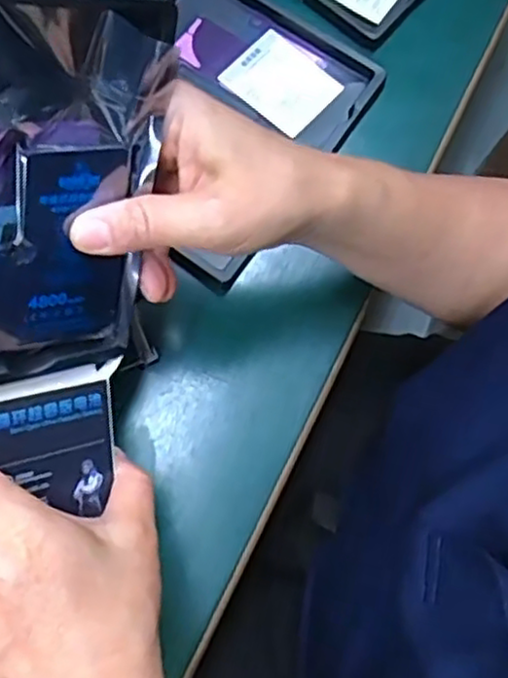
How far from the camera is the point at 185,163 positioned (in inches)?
11.31

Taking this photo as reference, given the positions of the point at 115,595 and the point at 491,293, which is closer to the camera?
the point at 115,595

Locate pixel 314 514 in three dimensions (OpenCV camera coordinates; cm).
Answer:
(3.9, 11.3, 49.0)

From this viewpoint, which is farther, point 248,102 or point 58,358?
point 248,102

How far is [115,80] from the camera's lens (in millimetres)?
255

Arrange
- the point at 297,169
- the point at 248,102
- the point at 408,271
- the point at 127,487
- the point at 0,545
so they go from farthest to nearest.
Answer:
the point at 248,102 > the point at 408,271 > the point at 127,487 > the point at 297,169 > the point at 0,545

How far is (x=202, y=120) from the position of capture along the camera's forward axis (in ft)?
0.93

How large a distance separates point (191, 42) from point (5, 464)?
1.029ft

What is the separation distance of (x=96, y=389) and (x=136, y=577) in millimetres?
82

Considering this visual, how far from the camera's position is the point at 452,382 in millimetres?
334

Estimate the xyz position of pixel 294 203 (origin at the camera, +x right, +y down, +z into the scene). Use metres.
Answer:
(0.016, -0.057, 0.295)

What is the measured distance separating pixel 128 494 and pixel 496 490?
0.15 meters

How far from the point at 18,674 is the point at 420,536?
15.8cm

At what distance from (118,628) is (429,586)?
0.12 meters

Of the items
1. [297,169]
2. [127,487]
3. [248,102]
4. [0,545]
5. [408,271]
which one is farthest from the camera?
[248,102]

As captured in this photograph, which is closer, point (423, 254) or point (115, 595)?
point (115, 595)

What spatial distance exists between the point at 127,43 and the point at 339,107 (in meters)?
0.26

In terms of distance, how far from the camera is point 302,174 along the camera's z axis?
0.30m

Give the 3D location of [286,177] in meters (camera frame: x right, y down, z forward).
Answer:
(0.013, -0.067, 0.293)

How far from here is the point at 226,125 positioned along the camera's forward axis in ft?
0.94

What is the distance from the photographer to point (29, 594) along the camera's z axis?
0.27 meters

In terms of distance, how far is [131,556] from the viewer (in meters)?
0.30

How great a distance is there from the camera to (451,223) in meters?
0.37
